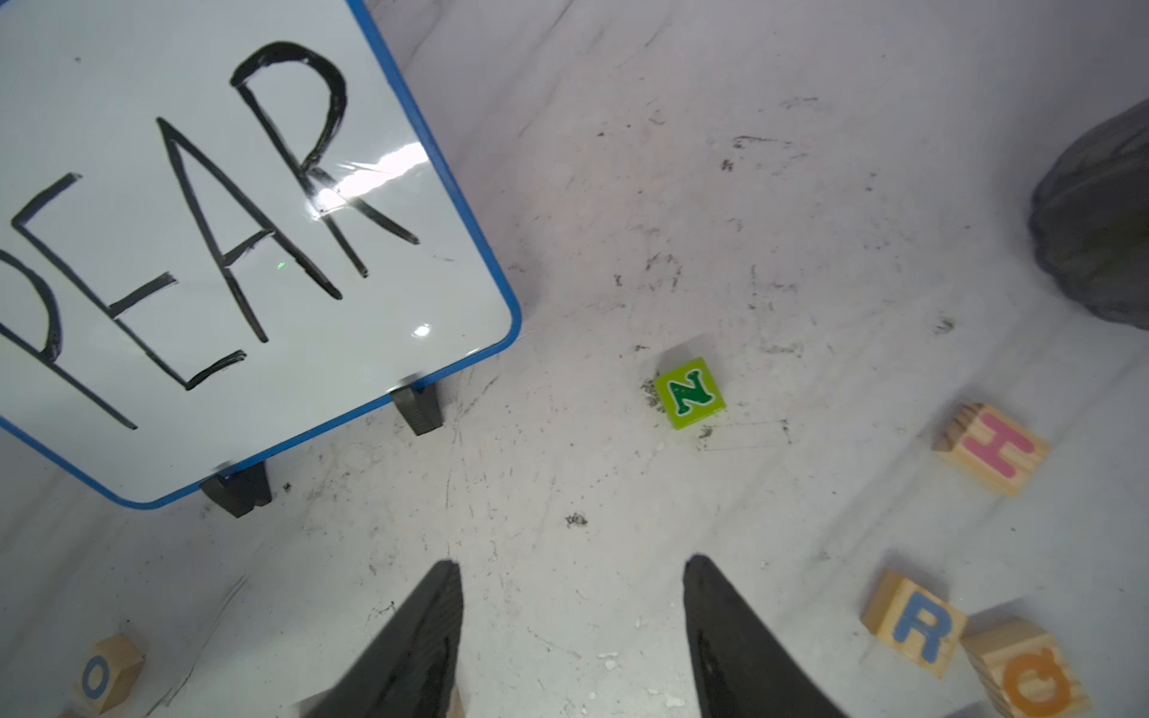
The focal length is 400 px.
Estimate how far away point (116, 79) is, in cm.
17.4
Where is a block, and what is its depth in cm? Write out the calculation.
Pixel: (907, 617)
Endpoints: (897, 651), (932, 594)
Apparent span = √((932 − 897)² + (651 − 594)²) = 67 px
Actual span ≈ 2.9 cm
Depth = focal length × actual span / apparent span = 400 × 2.9 / 67 = 17.3 cm
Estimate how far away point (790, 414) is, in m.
0.224
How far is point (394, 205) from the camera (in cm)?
20.7
